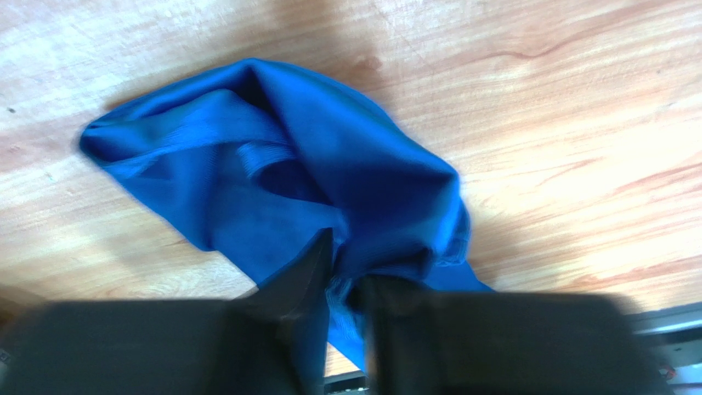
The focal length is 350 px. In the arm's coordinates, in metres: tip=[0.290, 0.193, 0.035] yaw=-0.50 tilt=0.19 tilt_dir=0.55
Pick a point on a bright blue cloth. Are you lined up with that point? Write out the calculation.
Bright blue cloth: at (259, 154)
Where the gripper would land: (340, 202)
Gap right in the image ≈ -0.028 m
Gap up in the image ≈ 0.044 m
Image right, in the arm's axes = (cos(yaw), sin(yaw)) = (cos(-0.50), sin(-0.50)) = (0.878, -0.479)
Image up, in the arm's axes = (-sin(yaw), cos(yaw)) = (0.479, 0.878)
Move = gap right × image right + gap up × image up = -0.028 × (0.878, -0.479) + 0.044 × (0.479, 0.878) = (-0.004, 0.052) m
Target = tip + move = (0.290, 0.193) + (-0.004, 0.052) = (0.286, 0.245) m
Length of the move = √((-0.004)² + 0.052²) = 0.052 m
Lined up (within 0.02 m)? 0.052 ≥ 0.02, so no
